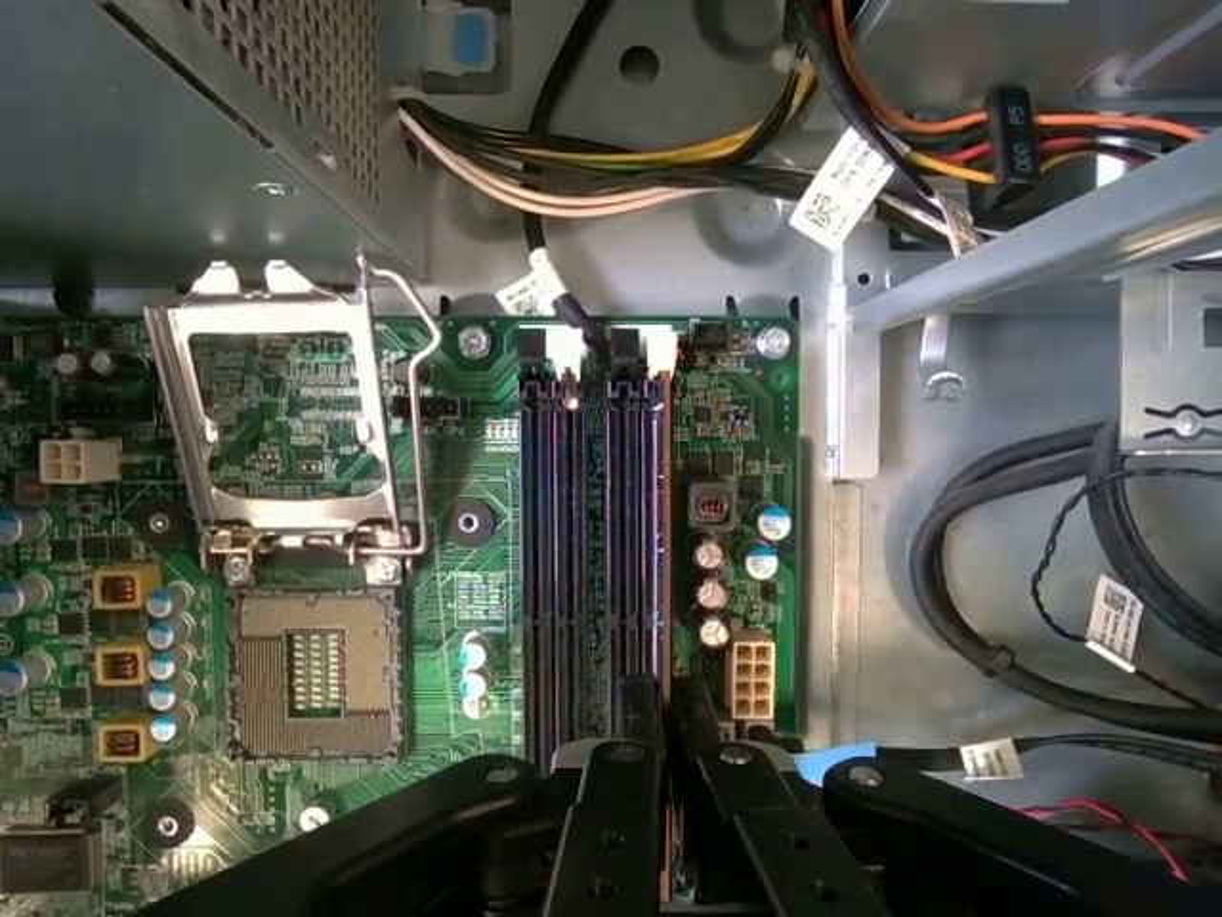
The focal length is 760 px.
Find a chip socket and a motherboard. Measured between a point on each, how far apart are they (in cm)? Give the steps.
Chip socket: pixel (312, 654), depth: about 18.3 cm
Motherboard: pixel (205, 705), depth: about 18.4 cm
Offset in the image plane: about 3.0 cm
Depth offset = 18.4 - 18.3 = 0.1 cm
Straight-line distance = sqrt(offset in the image plane^2 + depth offset^2) = sqrt(3.0^2 + 0.1^2) = 3.0 cm
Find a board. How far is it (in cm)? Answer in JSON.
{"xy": [277, 392], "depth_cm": 18.1}
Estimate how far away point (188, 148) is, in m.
0.10
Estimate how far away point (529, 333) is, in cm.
16.4
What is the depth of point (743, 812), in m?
0.10
